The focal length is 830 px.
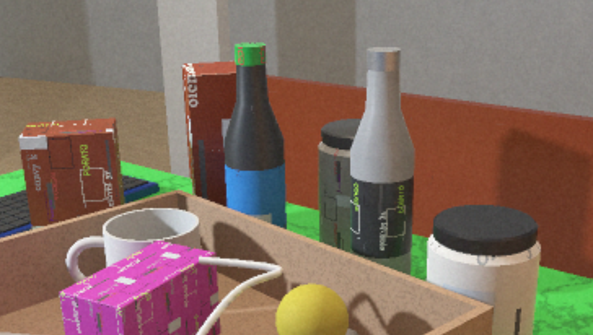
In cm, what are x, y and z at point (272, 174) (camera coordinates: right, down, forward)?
(-2.3, 0.8, 81.0)

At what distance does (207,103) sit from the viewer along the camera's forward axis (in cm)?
87.3

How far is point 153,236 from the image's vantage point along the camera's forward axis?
2.689ft

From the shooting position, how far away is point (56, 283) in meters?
0.79

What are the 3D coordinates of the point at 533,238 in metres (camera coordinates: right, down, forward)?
(0.181, 0.054, 0.631)

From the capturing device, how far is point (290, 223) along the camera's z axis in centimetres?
98.9

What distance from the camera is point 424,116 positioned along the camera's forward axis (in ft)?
3.85

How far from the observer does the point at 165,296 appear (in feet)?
2.10

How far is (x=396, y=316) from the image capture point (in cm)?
66.4

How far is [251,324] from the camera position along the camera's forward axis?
2.406ft

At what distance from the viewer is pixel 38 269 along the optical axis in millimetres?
777

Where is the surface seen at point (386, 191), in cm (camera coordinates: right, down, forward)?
(8.3, 2.2, 75.9)
